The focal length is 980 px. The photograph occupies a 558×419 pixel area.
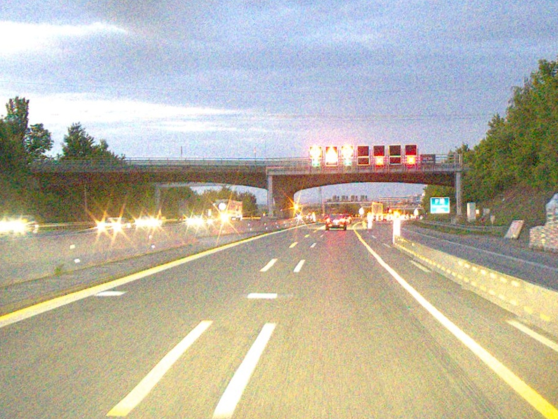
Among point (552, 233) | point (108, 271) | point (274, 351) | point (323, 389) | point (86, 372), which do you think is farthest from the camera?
point (552, 233)

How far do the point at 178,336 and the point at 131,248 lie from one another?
18979mm

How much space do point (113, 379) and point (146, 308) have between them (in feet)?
21.3

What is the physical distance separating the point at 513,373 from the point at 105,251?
63.9ft

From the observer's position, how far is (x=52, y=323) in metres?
13.7

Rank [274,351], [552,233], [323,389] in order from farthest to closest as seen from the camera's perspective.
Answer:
[552,233]
[274,351]
[323,389]

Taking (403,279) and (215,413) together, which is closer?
(215,413)

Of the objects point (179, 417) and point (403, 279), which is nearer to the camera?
point (179, 417)

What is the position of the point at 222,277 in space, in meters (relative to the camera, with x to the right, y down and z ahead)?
(-1.34, 1.53, 23.24)

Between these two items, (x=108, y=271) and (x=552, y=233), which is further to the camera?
(x=552, y=233)

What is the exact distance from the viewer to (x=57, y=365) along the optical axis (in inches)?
394

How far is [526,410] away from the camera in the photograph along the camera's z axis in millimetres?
7566

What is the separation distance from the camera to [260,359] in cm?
1043

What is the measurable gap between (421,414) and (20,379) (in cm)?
376

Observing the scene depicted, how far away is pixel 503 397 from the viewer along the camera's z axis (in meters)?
8.18

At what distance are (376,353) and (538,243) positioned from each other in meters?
31.4

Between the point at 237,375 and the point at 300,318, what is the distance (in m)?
5.16

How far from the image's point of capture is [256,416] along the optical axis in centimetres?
743

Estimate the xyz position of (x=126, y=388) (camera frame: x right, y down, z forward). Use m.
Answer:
(-1.33, 1.48, 8.63)

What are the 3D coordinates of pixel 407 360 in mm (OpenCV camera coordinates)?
(1346, 1510, 10186)

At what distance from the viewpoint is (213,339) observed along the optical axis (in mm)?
11980

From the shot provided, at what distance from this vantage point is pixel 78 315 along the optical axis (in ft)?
48.2

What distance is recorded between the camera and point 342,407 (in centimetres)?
775
